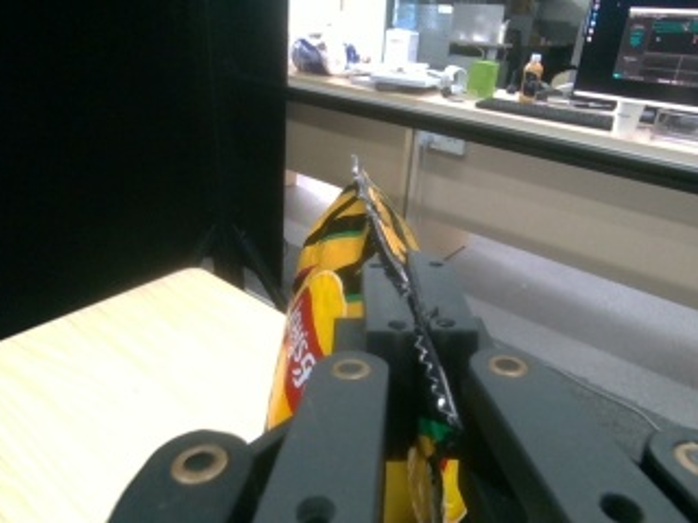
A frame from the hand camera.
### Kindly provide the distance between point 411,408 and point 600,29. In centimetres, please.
Around 182.1 cm.

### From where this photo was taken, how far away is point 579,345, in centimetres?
Around 166.5 cm.

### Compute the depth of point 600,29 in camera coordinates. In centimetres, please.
Around 151.4 cm.

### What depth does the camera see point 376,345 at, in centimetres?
Around 8.1 cm.

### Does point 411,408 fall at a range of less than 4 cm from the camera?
No.

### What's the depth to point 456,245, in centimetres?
Around 218.9 cm.

